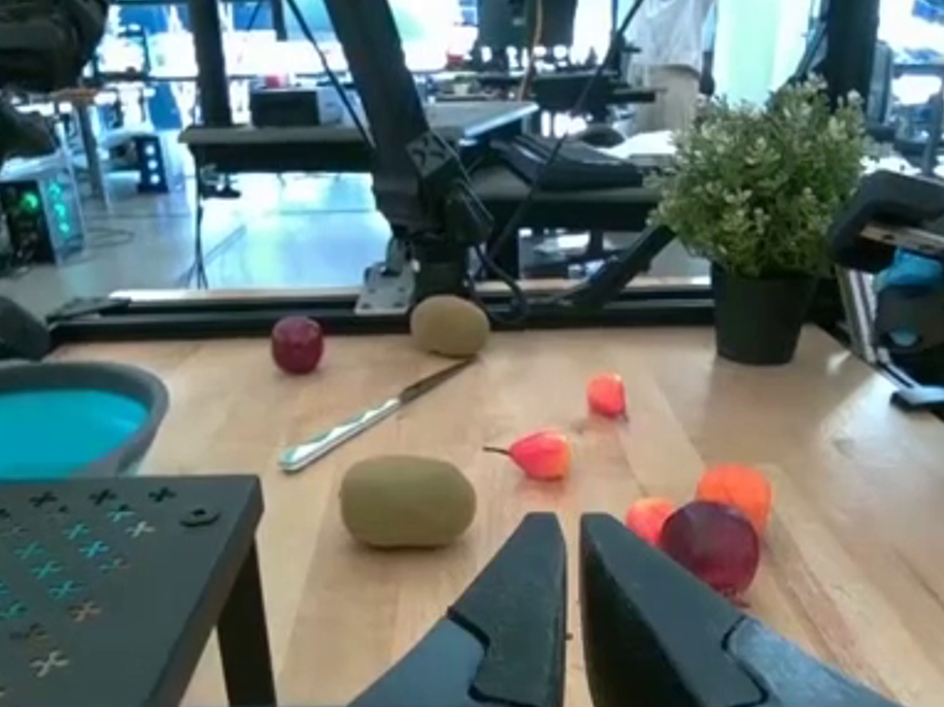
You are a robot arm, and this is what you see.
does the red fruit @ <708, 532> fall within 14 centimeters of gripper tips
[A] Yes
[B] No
[B] No

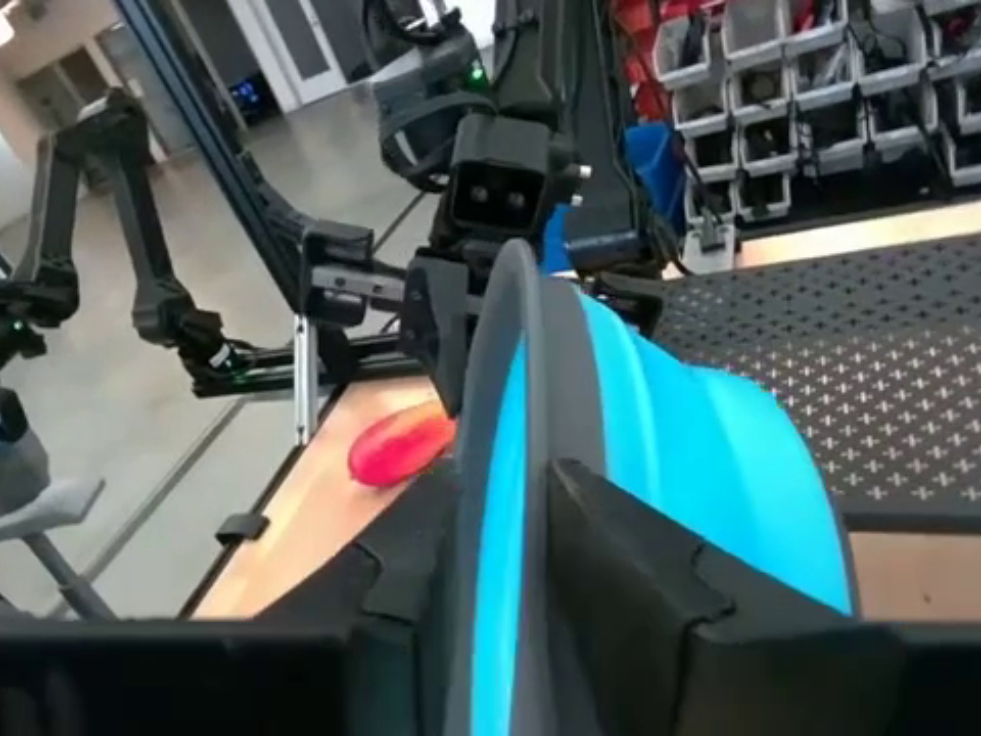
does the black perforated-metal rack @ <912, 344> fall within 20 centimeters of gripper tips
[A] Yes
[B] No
[B] No

